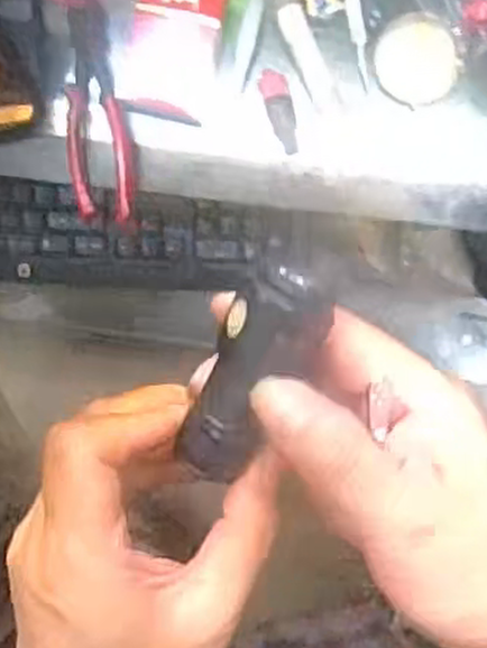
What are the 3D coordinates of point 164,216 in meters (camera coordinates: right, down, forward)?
(-0.063, -0.086, 0.695)

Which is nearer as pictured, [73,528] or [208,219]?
[73,528]

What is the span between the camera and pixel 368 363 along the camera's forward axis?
29.7 cm

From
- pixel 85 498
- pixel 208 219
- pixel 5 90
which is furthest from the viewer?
pixel 208 219

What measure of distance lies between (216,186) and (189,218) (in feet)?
0.39

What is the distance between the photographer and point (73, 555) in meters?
0.28

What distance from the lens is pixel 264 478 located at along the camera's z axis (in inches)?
12.36

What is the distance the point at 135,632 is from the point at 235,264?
43.6 cm

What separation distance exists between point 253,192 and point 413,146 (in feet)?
0.36

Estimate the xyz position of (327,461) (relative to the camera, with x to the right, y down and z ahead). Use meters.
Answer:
(0.026, 0.043, 0.275)

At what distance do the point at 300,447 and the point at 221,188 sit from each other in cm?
33.0

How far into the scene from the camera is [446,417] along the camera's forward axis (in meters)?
0.29

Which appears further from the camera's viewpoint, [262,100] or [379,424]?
[262,100]

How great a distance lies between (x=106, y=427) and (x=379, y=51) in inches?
14.60

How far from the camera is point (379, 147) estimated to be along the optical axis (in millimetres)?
576

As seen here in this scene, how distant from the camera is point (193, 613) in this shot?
303mm

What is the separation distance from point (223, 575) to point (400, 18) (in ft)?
1.28

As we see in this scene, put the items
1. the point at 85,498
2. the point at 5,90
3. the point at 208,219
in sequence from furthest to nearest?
the point at 208,219 > the point at 5,90 > the point at 85,498

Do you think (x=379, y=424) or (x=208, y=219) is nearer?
(x=379, y=424)

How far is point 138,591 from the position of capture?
0.29m

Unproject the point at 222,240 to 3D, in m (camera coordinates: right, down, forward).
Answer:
(-0.017, -0.067, 0.699)

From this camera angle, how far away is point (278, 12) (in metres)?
0.56

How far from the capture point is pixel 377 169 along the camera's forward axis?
1.895 feet
